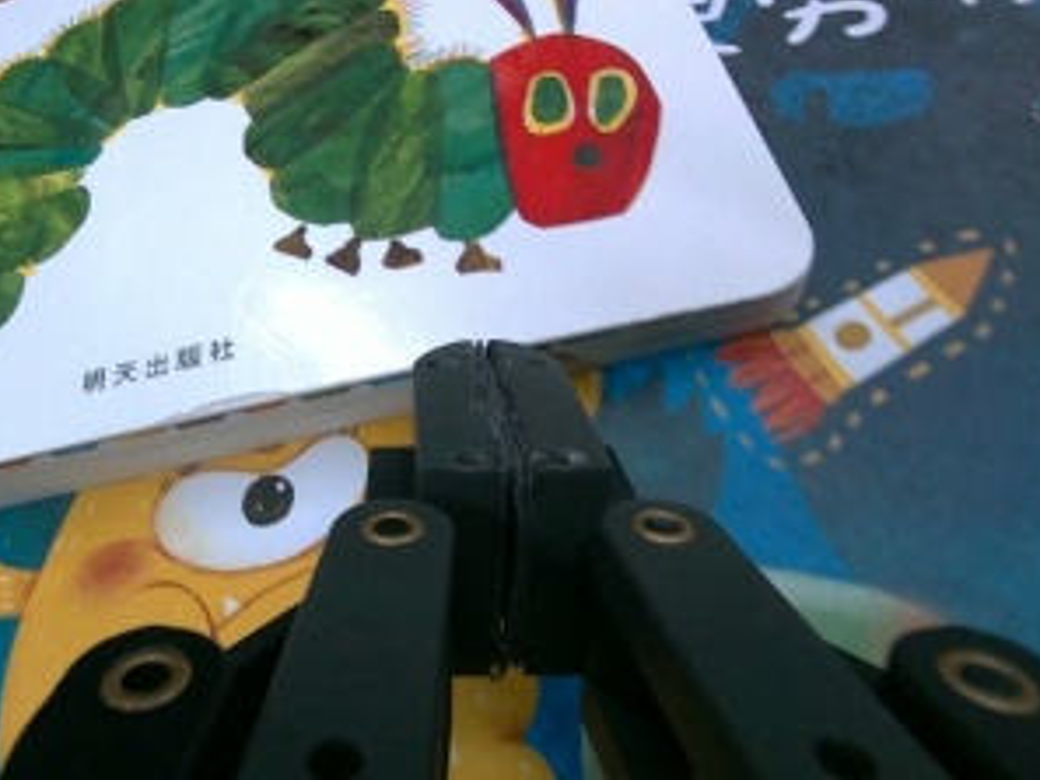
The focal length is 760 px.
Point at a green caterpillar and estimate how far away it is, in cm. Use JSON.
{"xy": [267, 33], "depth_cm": 15.2}
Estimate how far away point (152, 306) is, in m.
0.118
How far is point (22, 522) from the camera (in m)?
0.128
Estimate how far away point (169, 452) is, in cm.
11.9
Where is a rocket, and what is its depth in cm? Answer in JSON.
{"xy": [803, 365], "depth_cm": 10.8}
